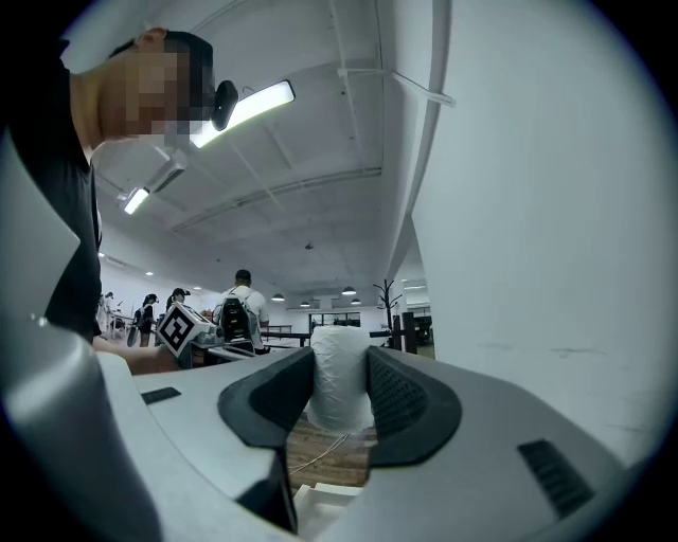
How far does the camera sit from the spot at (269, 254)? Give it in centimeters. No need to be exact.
532 cm
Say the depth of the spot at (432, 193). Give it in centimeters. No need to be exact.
91 cm
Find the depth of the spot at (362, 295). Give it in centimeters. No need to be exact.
599 cm
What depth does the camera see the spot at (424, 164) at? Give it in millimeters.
910 mm
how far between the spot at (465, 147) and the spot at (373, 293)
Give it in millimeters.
5690 mm
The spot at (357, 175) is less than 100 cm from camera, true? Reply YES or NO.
NO
